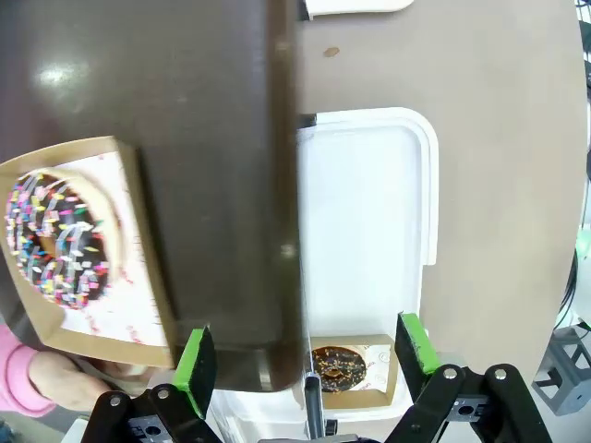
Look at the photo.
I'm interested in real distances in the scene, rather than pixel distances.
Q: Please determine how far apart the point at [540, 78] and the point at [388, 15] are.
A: around 20.8 centimetres
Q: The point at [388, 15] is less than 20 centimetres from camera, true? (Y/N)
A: N
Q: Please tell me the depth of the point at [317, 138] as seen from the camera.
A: around 35.3 centimetres
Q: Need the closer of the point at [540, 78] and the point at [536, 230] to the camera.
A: the point at [540, 78]
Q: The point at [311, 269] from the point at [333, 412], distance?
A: around 24.1 centimetres
